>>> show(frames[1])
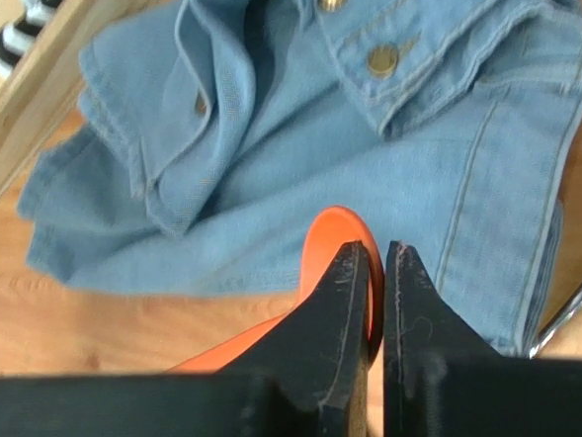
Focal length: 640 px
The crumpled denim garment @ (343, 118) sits 359 mm from the camera.
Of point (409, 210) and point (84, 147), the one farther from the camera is point (84, 147).
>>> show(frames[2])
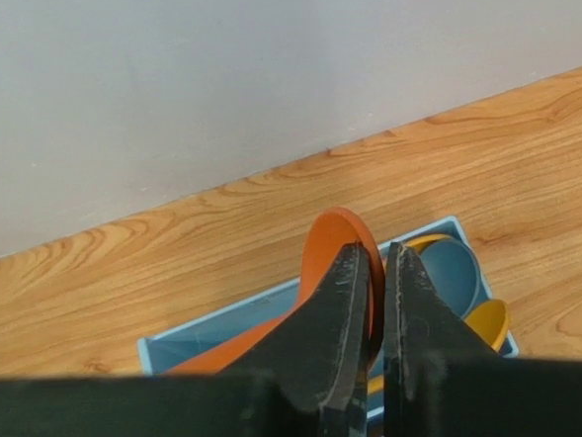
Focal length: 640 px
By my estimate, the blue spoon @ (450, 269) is 301 mm from the camera.
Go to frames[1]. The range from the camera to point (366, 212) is 329 mm.
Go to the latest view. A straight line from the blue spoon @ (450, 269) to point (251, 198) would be 157 mm long.
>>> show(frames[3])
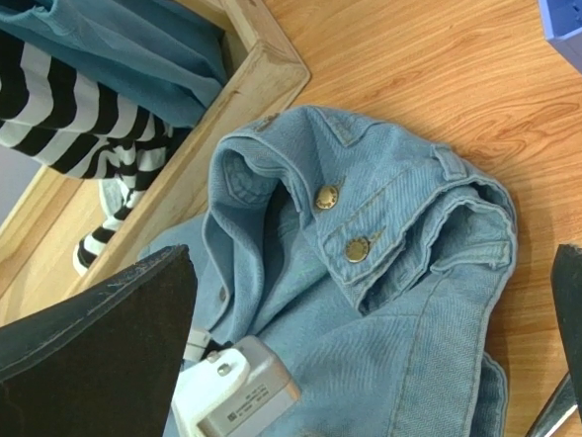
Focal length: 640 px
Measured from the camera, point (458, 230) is 361 mm away.
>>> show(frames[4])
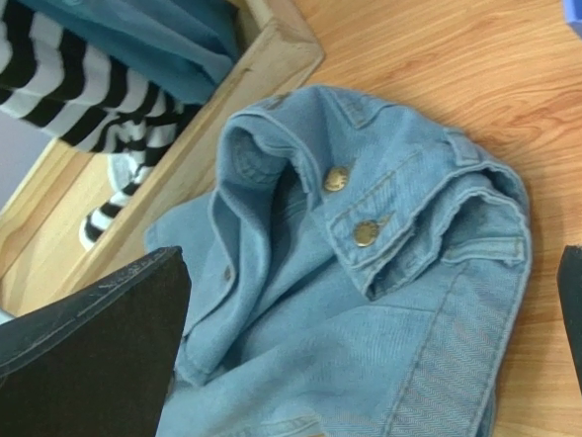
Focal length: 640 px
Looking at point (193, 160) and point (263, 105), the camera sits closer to point (263, 105).
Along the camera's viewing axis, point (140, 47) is 473 mm out.
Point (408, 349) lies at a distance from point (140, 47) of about 292 mm.
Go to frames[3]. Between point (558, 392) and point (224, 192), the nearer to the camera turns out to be point (558, 392).
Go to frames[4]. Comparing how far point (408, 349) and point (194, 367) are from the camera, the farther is point (194, 367).
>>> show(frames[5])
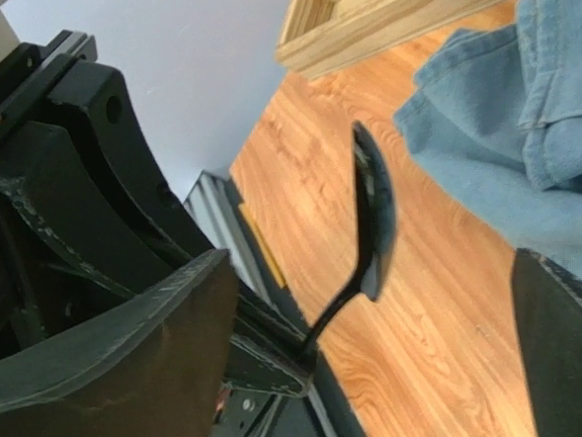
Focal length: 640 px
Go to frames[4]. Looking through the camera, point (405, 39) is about 462 mm away.
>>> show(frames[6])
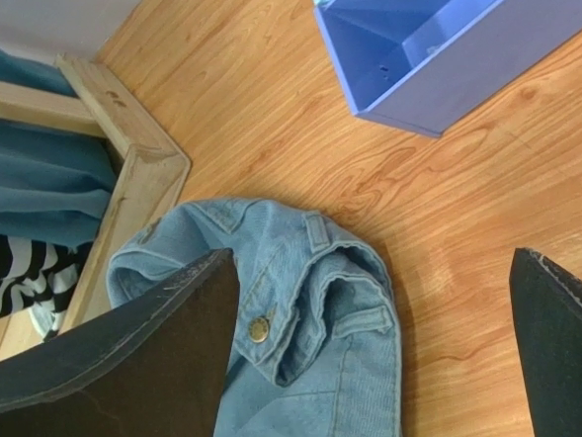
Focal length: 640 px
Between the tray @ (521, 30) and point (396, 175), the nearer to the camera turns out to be the tray @ (521, 30).
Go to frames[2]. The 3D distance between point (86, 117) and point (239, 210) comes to 127 mm.
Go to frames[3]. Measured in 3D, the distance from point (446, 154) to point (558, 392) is 149 mm.
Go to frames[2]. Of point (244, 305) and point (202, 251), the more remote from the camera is point (202, 251).
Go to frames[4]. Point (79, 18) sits 440 mm from the camera.
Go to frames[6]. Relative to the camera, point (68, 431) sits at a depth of 74 mm.
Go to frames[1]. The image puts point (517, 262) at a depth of 261 mm.
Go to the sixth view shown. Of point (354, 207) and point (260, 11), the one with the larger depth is point (260, 11).
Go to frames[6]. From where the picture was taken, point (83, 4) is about 686 mm away.
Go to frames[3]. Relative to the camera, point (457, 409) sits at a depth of 301 mm.
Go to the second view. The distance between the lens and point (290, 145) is 395 mm.
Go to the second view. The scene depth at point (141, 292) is 412 mm.
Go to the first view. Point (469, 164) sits 275 mm from the camera.
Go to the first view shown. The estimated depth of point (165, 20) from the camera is 451 mm.
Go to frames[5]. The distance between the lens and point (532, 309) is 123 mm.
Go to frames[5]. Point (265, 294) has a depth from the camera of 664 mm.
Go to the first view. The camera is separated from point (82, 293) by 530 mm.
